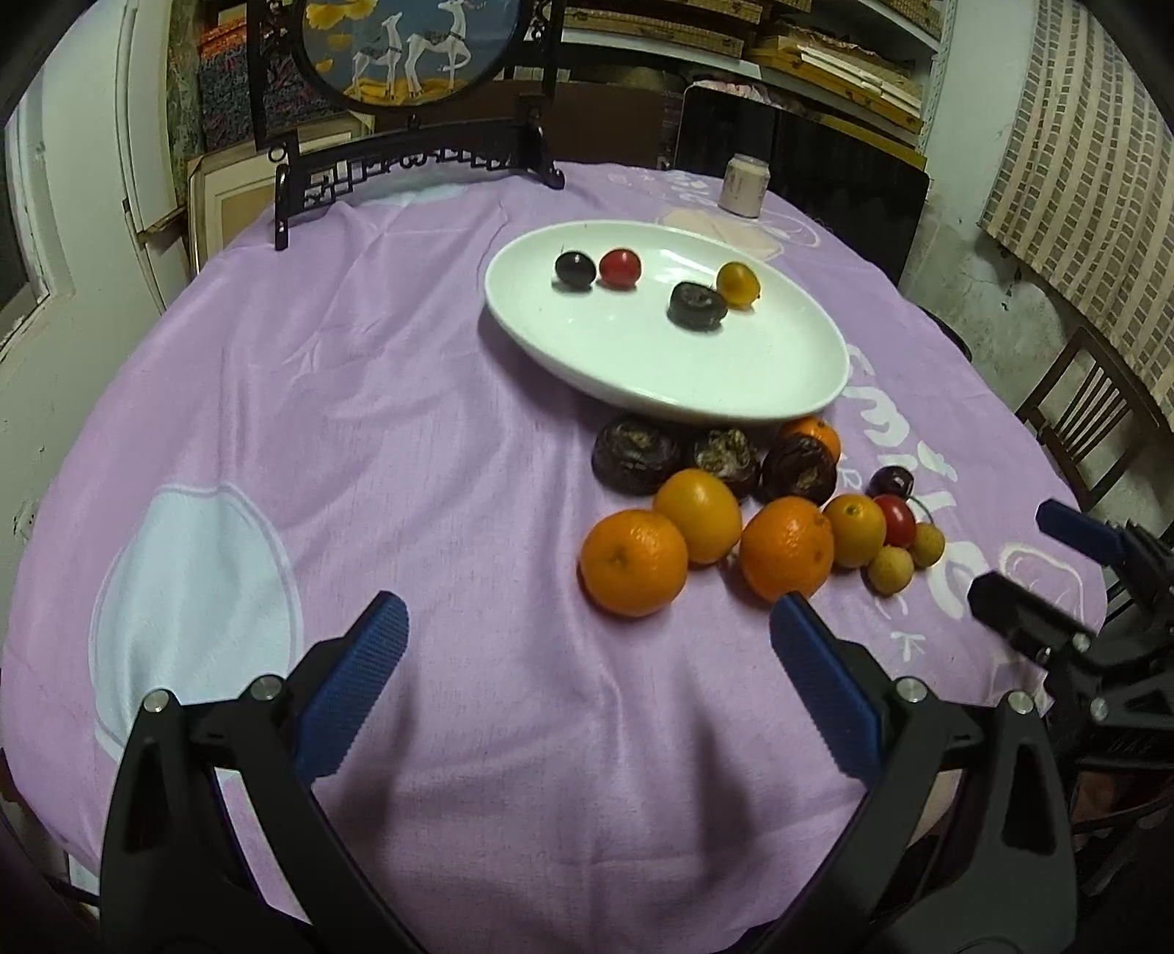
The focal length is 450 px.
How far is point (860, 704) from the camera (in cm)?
6.2
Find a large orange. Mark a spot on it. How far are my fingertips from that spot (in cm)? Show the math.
Where the fingertips would meet: pixel (586, 583), depth ≈ 13.1 cm
Large orange: pixel (633, 558), depth ≈ 15.5 cm
Forward = object depth - fingertip depth = 15.5 - 13.1 = 2.4 cm
Right of the fingertips ≈ 1.6 cm
Down from the fingertips ≈ -0.2 cm
Total distance = √(forward² + right² + down²) = √(2.4² + 1.6² + (-0.2)²) = 2.9 cm
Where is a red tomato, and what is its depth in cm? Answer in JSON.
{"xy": [899, 518], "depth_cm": 19.4}
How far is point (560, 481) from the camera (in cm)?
21.1
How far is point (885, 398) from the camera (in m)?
0.297
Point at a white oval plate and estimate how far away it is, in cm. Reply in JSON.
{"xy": [776, 359], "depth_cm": 29.9}
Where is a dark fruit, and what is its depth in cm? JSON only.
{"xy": [797, 468], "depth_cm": 20.4}
